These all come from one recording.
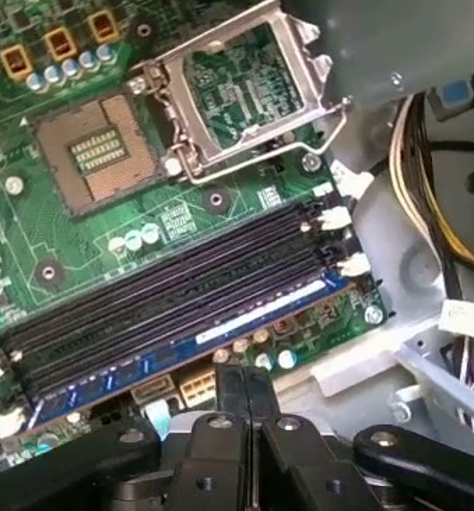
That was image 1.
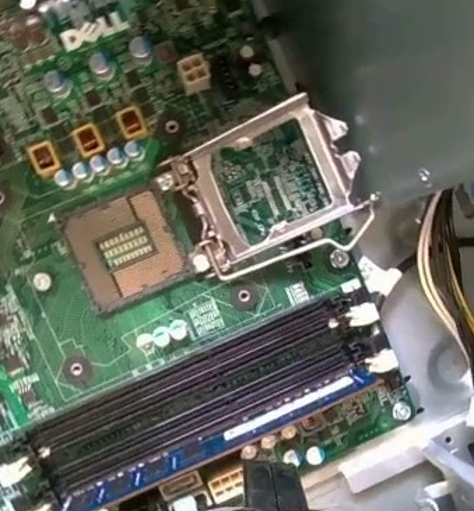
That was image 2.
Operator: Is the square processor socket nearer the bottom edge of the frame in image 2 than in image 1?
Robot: Yes.
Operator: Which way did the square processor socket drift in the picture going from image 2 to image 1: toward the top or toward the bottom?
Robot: Toward the top.
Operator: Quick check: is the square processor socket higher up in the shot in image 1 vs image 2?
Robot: Yes.
